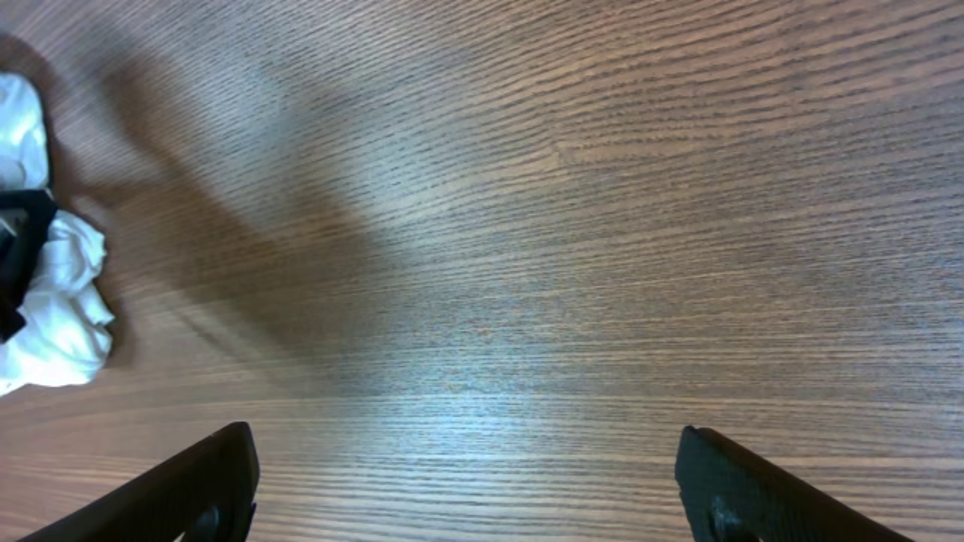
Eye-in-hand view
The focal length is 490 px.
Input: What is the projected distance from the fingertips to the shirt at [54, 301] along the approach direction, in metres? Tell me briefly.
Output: Roughly 0.17 m ahead of the tips.
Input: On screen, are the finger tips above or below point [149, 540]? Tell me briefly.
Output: The finger tips appear above point [149, 540] in the photo.
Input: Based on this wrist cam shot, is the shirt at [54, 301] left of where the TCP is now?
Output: yes
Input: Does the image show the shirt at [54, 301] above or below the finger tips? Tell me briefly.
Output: In the image, the shirt at [54, 301] is above the finger tips.
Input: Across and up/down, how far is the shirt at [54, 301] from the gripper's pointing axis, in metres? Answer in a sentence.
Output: It's 0.24 m left and 0.06 m down.
